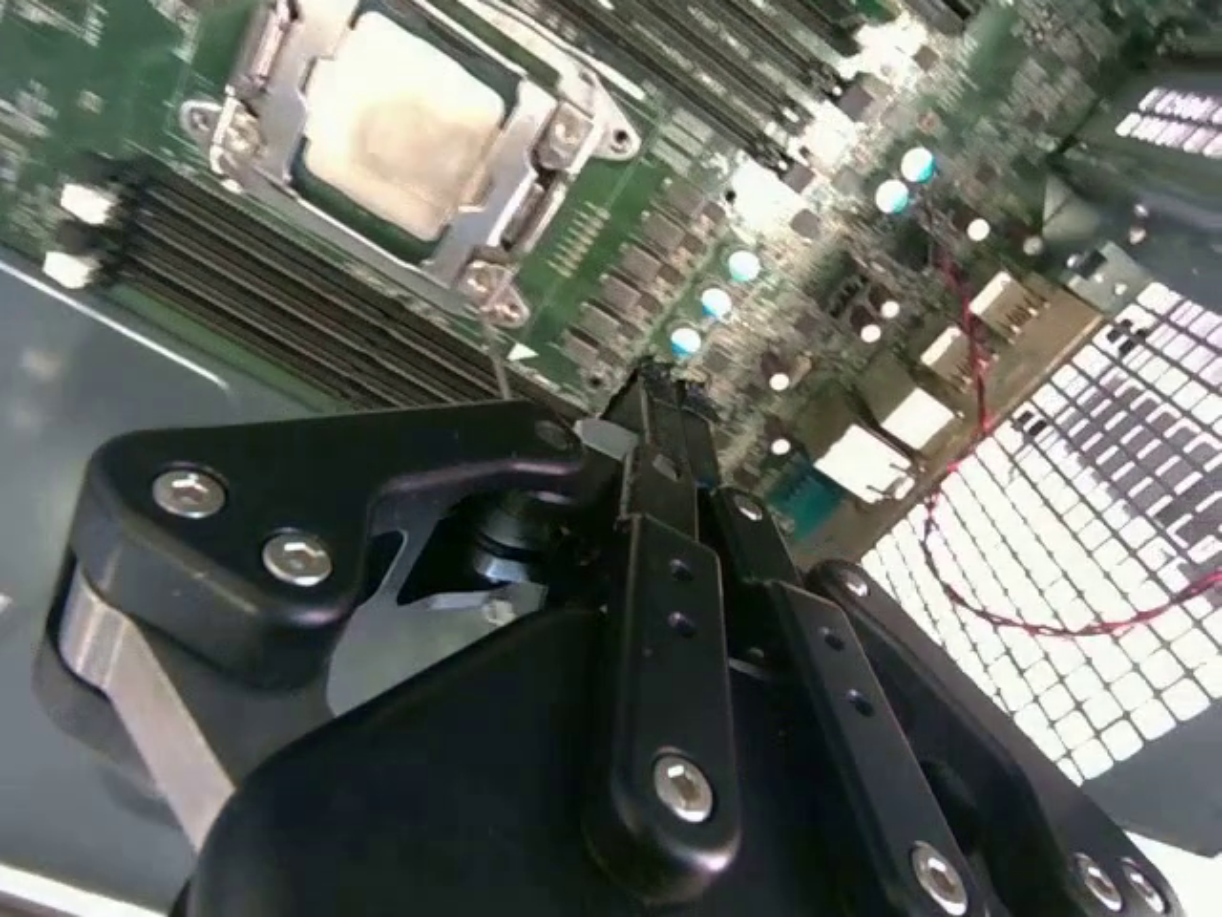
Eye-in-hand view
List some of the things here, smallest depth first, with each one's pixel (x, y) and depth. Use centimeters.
- metal mesh panel: [1100, 497]; 15.8 cm
- green motherboard: [791, 195]; 20.0 cm

